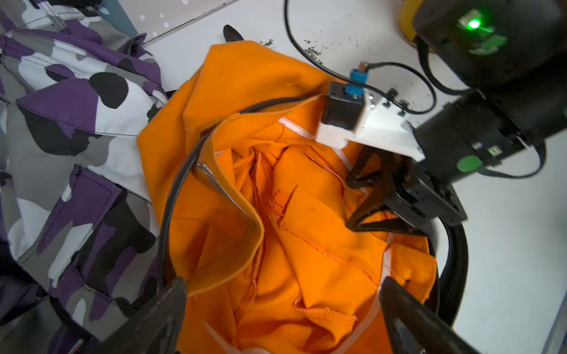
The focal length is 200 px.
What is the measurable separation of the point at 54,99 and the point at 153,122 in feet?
0.390

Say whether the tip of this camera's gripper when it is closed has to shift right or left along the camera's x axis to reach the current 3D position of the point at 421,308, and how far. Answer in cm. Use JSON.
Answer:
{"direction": "right", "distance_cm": 5.1}

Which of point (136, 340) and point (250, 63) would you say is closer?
point (136, 340)

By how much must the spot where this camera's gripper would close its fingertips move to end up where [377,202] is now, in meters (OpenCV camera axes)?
(0.087, -0.025, 0.086)

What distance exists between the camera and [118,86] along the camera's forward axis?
0.214 meters

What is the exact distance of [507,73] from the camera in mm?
118

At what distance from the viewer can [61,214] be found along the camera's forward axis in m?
0.204

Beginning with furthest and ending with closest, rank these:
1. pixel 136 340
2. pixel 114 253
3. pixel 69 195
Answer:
pixel 69 195 > pixel 114 253 > pixel 136 340

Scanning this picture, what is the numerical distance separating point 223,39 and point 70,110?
0.935ft

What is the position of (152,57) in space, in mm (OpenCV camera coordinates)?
(-222, -186, 342)

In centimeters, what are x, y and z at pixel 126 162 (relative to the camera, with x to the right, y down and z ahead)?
(-16.2, -1.0, 20.8)

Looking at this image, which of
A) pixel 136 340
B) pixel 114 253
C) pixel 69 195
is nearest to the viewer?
pixel 136 340

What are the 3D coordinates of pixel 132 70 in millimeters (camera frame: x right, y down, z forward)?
(-207, -134, 275)

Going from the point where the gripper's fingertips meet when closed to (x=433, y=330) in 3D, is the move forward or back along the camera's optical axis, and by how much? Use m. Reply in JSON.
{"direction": "back", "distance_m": 0.031}

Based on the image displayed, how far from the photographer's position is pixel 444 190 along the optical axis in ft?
0.563

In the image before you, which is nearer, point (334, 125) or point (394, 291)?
point (394, 291)

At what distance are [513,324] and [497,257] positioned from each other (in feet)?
0.230

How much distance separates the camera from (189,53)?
14.88 inches

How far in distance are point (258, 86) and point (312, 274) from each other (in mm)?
190

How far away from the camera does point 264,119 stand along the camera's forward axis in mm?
174

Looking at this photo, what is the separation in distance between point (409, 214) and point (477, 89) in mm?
99

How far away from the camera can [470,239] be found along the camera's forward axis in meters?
0.271

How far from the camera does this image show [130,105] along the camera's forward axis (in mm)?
216

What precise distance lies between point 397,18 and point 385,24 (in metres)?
0.039

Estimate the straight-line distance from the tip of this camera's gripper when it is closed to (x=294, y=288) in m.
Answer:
0.126

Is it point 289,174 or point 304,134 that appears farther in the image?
point 289,174

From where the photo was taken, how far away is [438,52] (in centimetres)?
12.7
